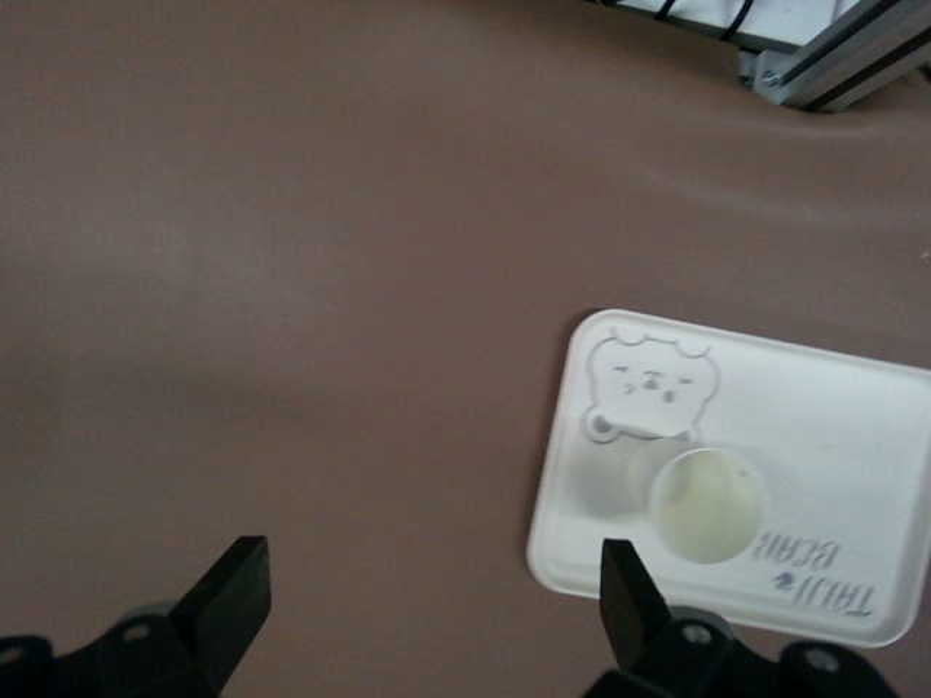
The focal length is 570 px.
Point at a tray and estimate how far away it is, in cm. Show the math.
Position in the image: (858, 422)
Edge pixels: (716, 611), (769, 340)
Span in the image = sqrt((769 - 716)^2 + (611 - 340)^2) = 276 px
Actual span: about 21.7 cm
Depth = focal length * actual span / span in the image = 570 * 21.7 / 276 = 44.8 cm
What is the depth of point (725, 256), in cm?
43.0
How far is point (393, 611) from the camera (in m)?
0.441
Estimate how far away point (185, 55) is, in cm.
41.7
